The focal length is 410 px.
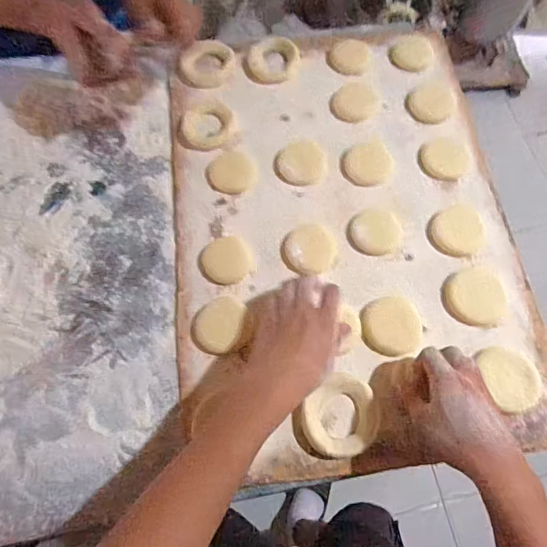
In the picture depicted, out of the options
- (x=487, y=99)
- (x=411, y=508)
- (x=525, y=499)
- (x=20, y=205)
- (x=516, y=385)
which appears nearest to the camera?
(x=525, y=499)

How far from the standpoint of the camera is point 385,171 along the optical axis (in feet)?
1.760

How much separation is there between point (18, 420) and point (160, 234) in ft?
0.843

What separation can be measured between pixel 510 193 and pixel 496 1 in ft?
2.505

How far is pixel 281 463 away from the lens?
1.376ft

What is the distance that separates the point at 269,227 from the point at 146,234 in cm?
15.7

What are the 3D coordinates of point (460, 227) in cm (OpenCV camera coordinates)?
(23.4, -5.8, 50.8)

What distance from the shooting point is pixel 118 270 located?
500 millimetres

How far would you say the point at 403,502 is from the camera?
96.9 cm

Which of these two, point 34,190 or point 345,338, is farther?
point 34,190

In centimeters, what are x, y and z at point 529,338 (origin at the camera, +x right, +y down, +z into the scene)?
(29.1, 7.4, 46.2)

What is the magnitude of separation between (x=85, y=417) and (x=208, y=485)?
17.4 cm

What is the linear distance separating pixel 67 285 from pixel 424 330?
1.395 ft

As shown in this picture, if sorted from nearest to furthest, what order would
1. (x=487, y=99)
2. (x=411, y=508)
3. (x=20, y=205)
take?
(x=20, y=205) → (x=411, y=508) → (x=487, y=99)

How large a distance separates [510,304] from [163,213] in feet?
1.432

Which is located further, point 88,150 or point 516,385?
point 88,150

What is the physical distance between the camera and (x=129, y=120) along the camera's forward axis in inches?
22.59

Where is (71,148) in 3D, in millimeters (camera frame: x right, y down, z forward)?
(-277, -172, 558)

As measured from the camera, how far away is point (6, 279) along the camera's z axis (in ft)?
1.595

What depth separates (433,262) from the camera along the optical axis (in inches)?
19.38

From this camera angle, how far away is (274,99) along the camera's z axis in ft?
1.873

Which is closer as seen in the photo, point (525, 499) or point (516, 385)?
point (525, 499)

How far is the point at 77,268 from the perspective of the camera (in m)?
0.498
